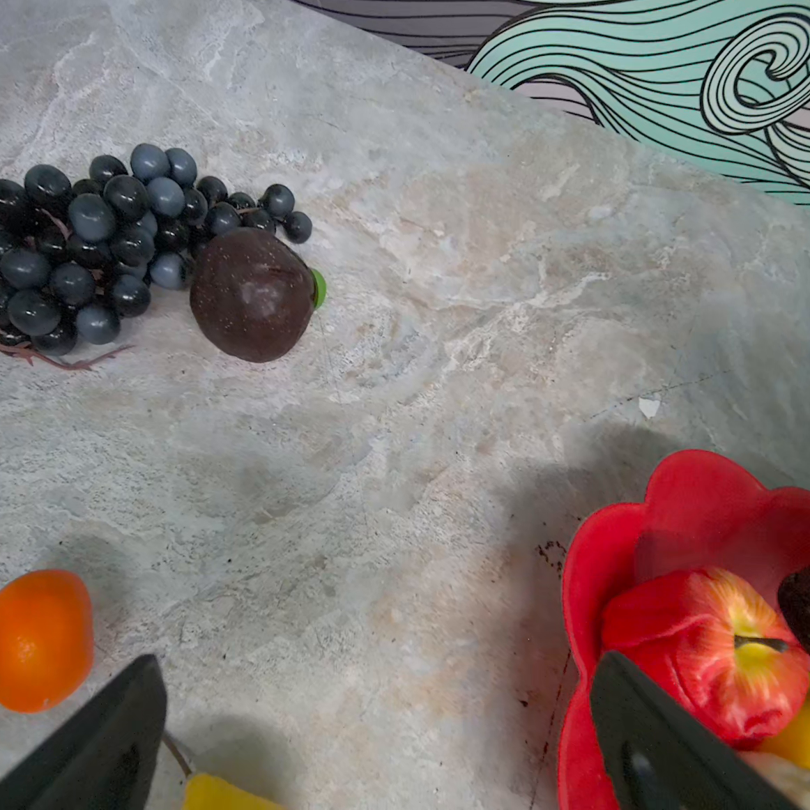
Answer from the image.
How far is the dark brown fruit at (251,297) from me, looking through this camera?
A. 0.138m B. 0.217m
B

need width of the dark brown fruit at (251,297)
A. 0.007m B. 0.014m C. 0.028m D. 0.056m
D

